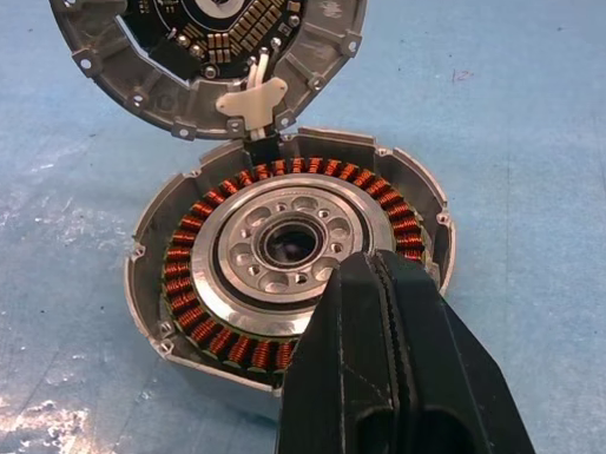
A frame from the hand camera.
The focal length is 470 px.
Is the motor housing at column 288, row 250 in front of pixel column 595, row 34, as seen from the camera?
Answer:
Yes
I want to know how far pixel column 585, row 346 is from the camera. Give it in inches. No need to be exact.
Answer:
6
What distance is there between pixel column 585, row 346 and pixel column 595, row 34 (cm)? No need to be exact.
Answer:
19
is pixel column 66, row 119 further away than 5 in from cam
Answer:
Yes
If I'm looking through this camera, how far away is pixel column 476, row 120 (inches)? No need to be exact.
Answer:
9
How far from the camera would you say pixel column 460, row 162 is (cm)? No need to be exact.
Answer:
20
